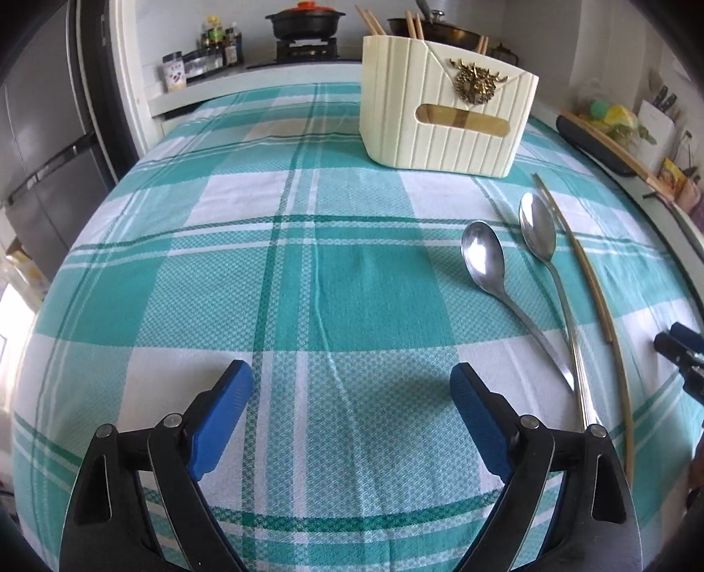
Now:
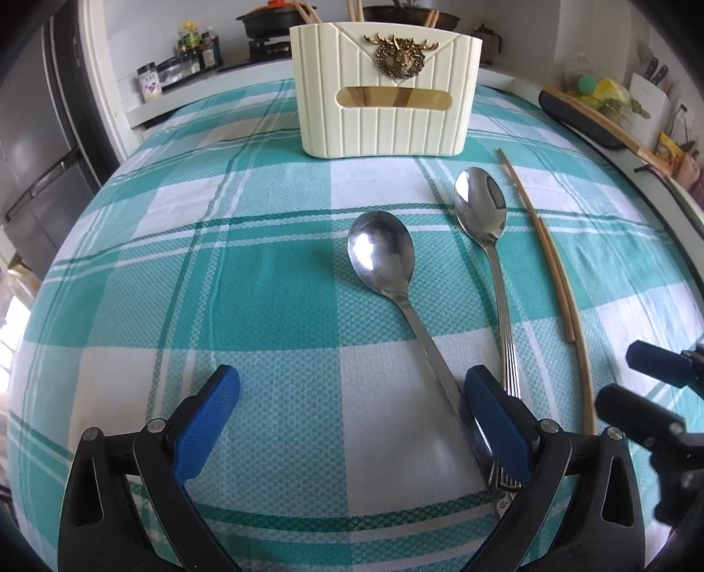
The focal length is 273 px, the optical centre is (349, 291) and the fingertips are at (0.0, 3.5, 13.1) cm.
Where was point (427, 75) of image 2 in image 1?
[494, 104]
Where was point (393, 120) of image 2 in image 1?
[459, 140]
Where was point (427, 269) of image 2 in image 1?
[507, 279]
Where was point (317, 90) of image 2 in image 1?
[398, 103]
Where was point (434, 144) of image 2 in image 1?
[488, 166]
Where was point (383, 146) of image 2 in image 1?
[446, 162]
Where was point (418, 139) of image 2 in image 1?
[477, 160]
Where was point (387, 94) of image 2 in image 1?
[449, 114]
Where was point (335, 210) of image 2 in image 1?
[420, 219]
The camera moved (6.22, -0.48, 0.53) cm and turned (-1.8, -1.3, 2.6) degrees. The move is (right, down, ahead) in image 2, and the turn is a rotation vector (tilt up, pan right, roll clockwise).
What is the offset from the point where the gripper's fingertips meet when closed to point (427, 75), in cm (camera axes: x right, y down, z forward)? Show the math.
Same point in image 1: (494, 104)
Lens distortion: too large to triangulate
Depth ≈ 15.9 cm
Right of the camera ≈ 6.2 cm
Down from the camera ≈ -17.1 cm
From the fingertips = (right, down, depth) - fingertips = (6.2, -17.1, 15.9) - (0.0, 3.5, 13.1) = (6.2, -20.6, 2.8) cm
Between the fingers? no
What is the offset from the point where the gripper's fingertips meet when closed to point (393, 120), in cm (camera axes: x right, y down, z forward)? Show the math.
Same point in image 1: (459, 140)
Lens distortion: too large to triangulate
Depth ≈ 19.4 cm
Right of the camera ≈ 3.6 cm
Down from the camera ≈ -14.3 cm
From the fingertips = (right, down, depth) - fingertips = (3.6, -14.3, 19.4) - (0.0, 3.5, 13.1) = (3.6, -17.8, 6.3) cm
Between the fingers? no
